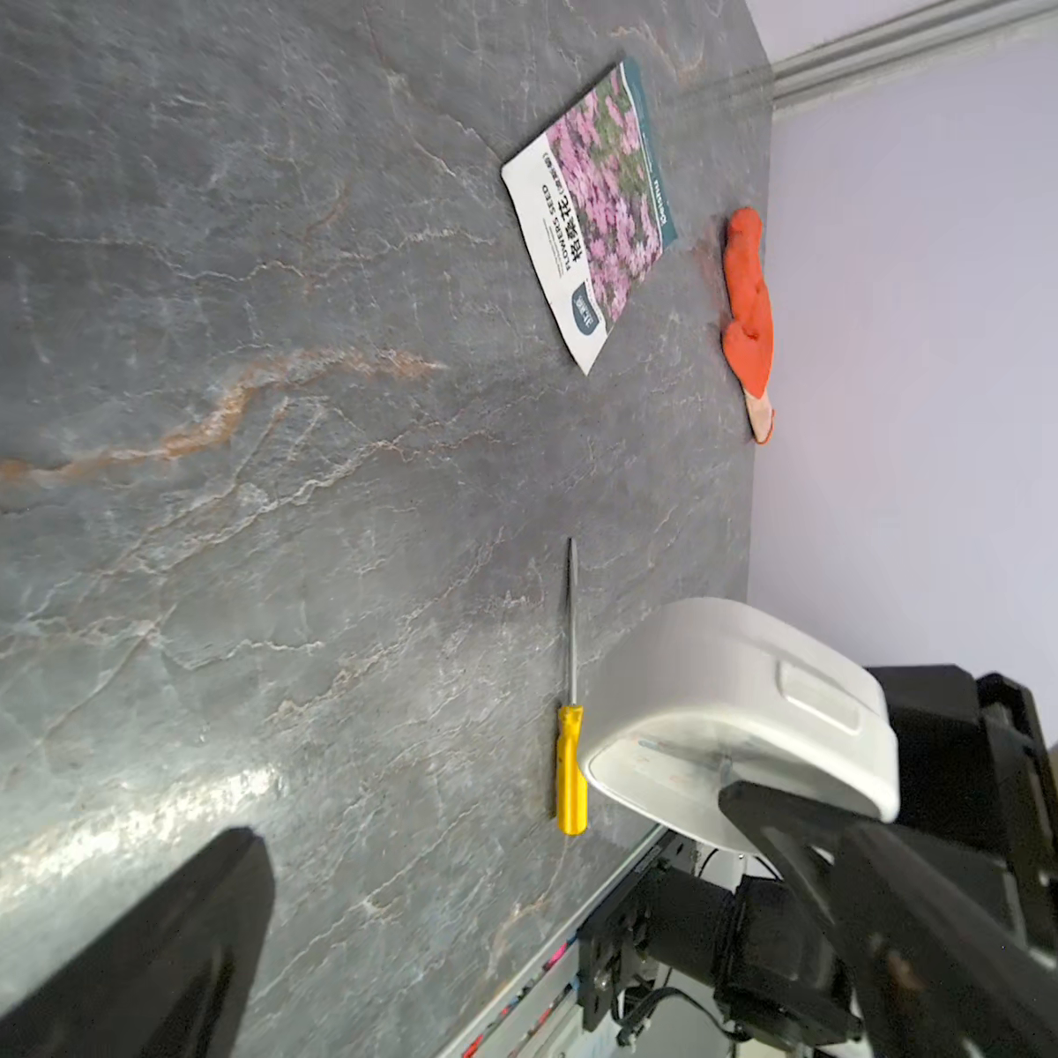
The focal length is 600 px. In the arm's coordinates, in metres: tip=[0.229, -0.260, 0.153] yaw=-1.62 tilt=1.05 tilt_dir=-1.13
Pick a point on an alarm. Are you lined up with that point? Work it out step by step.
Alarm: at (723, 696)
Where the gripper would land if it went straight down: (142, 699)
Error right in the image: about 0.069 m
Error up in the image: about 0.007 m
Image right, in the arm's axes = (cos(yaw), sin(yaw)) = (cos(-1.62), sin(-1.62)) = (-0.049, -0.999)
Image up, in the arm's axes = (-sin(yaw), cos(yaw)) = (0.999, -0.049)
Move = error right * image right + error up * image up = 0.069 * (-0.049, -0.999) + 0.007 * (0.999, -0.049) = (0.004, -0.069) m
Target = tip + move = (0.229, -0.260) + (0.004, -0.069) = (0.233, -0.329) m
Distance to move = sqrt(0.004^2 + (-0.069)^2) = 0.069 m
Lined up (within 0.02 m)? 0.069 >= 0.02, so no
